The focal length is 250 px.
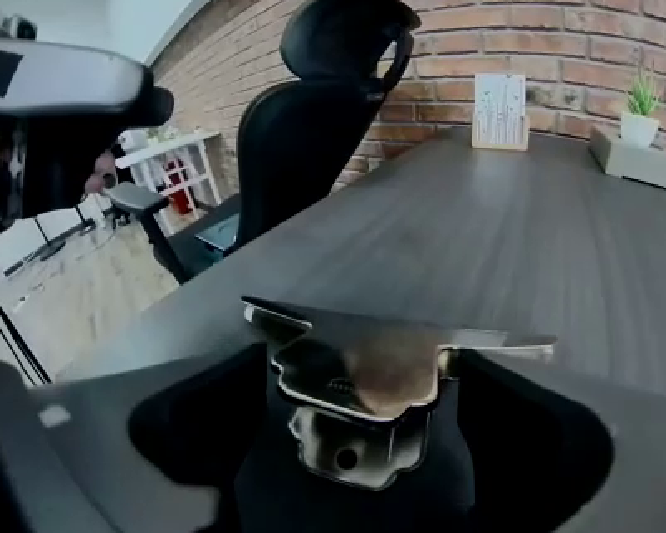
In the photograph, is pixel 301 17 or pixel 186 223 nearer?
pixel 301 17

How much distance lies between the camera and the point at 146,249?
6.002 ft

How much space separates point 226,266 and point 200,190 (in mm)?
2110

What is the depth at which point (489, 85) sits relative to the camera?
31.6 centimetres

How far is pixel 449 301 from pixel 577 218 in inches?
6.93

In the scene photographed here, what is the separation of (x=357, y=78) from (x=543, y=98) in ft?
1.390

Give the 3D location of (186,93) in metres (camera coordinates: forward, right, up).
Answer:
(1.366, -1.034, 1.137)

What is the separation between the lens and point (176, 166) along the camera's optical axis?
1.303m

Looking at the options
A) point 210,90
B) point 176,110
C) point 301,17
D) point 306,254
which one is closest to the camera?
point 306,254

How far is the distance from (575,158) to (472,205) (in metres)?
0.291

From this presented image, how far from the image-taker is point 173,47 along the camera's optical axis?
3.869 ft

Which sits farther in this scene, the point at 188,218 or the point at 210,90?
the point at 188,218

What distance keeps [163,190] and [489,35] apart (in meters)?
1.615

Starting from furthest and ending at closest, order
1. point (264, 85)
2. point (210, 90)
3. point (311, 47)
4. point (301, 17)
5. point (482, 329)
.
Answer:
point (210, 90)
point (264, 85)
point (311, 47)
point (301, 17)
point (482, 329)

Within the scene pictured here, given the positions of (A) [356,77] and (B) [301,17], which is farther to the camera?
(A) [356,77]

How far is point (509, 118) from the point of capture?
0.325 meters

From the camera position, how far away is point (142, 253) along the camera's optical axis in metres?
1.803

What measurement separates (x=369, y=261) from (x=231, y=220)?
76.2 centimetres

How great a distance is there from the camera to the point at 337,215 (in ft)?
0.834

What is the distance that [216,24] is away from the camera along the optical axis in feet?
2.749

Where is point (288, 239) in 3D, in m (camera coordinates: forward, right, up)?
(0.231, -0.042, 0.024)

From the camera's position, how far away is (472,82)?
44.6 centimetres

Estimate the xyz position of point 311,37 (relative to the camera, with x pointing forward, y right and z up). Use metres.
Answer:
(0.277, -0.040, 0.328)
